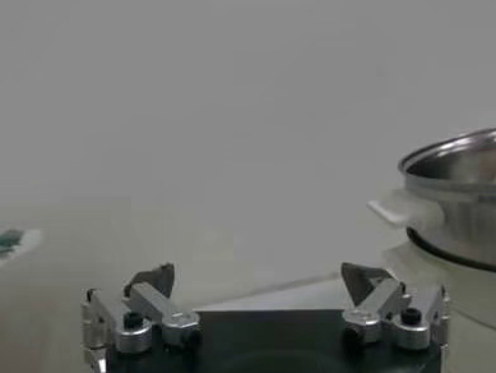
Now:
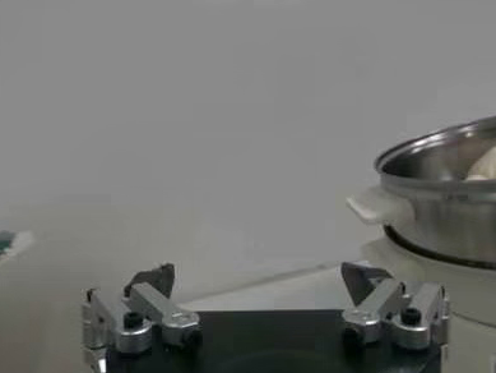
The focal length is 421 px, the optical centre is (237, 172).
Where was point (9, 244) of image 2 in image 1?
[17, 241]
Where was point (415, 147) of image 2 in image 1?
[440, 151]
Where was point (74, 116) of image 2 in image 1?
[87, 114]
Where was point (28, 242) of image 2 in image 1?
[37, 240]
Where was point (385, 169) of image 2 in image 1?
[410, 171]
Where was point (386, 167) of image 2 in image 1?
[412, 170]
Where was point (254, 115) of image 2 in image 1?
[270, 117]
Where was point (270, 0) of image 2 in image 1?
[290, 1]
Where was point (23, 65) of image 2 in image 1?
[38, 61]
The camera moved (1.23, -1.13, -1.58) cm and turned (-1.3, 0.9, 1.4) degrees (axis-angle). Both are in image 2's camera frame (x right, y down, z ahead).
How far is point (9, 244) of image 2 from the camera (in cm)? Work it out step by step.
Match in image 1: (17, 241)
Lens distortion: small
Without the rotation = (17, 241) rotated by (1.3, -0.9, -1.4) degrees = (11, 237)
Parallax in y = 237 − 244 = -7 px, too small to triangulate
Estimated depth ≈ 57.0 cm
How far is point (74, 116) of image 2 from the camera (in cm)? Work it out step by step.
Match in image 1: (87, 114)
Lens distortion: small
Without the rotation = (87, 114) rotated by (1.3, -0.9, -1.4) degrees = (77, 108)
Parallax in y = 108 − 116 = -8 px, too small to triangulate
Estimated depth ≈ 66.8 cm
